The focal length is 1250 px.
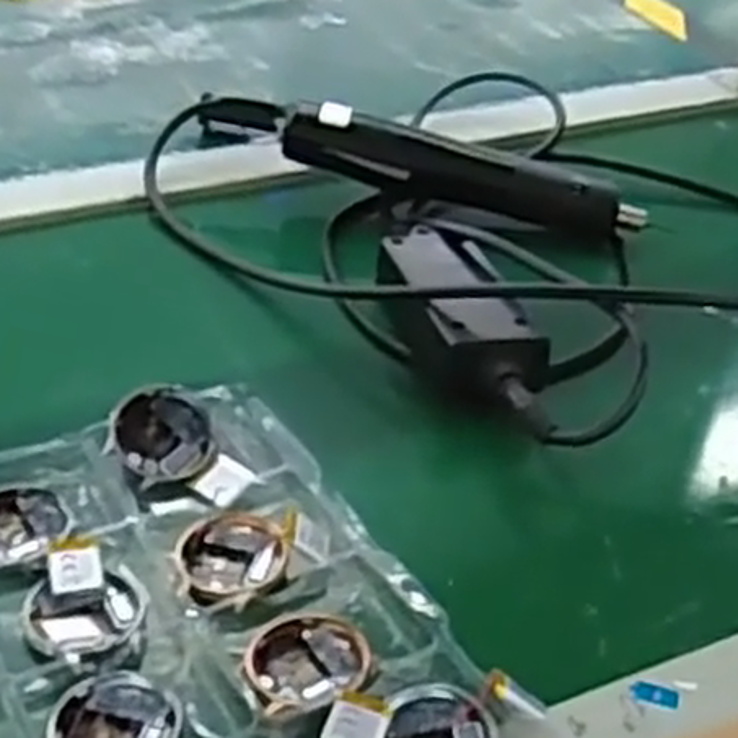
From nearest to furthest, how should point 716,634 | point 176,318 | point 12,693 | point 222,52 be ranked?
point 12,693, point 716,634, point 176,318, point 222,52

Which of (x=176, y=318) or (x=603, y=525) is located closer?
(x=603, y=525)

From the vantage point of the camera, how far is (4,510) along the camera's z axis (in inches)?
20.04

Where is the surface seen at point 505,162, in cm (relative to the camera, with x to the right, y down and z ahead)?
(7.9, -12.0, 73.0)

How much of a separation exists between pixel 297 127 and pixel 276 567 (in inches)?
12.48

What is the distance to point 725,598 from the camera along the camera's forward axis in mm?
509

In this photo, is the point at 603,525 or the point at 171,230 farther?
the point at 171,230

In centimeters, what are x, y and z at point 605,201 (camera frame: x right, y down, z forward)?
(13.7, -9.7, 72.6)

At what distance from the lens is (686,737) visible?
42.7 centimetres

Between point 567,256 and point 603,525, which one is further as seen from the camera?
point 567,256

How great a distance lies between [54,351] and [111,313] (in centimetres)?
3.7

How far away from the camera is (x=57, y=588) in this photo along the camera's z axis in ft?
1.540

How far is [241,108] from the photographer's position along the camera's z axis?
77.4cm

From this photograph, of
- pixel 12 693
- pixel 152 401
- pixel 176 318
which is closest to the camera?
pixel 12 693

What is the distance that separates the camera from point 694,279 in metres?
0.721

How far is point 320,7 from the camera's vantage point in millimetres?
973

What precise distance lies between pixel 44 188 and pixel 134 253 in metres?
0.083

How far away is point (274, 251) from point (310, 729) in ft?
1.222

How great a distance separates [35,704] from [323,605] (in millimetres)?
111

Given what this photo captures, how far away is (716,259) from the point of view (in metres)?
0.730

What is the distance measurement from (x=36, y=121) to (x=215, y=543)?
392 mm

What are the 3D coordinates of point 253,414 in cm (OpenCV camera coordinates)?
(-5.2, 2.0, 55.7)

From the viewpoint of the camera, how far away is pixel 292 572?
0.491 metres
